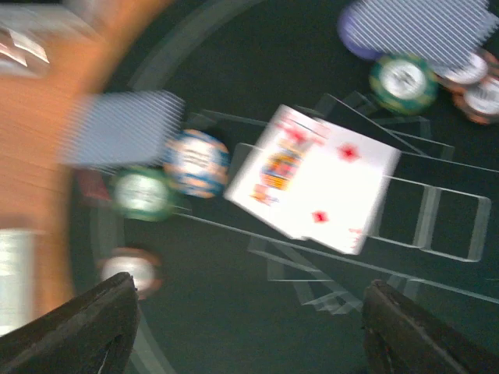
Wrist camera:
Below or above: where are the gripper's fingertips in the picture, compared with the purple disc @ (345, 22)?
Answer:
Below
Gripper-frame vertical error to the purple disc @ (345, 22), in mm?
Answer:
Up by 85 millimetres
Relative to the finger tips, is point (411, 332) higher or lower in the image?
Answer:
Lower
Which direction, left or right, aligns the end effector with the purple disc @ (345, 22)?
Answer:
Right
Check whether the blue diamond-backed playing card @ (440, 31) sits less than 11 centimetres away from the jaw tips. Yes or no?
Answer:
No
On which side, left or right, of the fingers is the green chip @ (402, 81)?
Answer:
Right
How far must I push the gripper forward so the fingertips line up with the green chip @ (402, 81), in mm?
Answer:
154 millimetres
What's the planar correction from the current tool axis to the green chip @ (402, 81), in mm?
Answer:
Right by 103 millimetres, up by 46 millimetres
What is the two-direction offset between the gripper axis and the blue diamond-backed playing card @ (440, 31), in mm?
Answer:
Right by 137 millimetres, up by 78 millimetres
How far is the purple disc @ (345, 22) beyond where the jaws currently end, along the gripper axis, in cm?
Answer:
20.1 centimetres
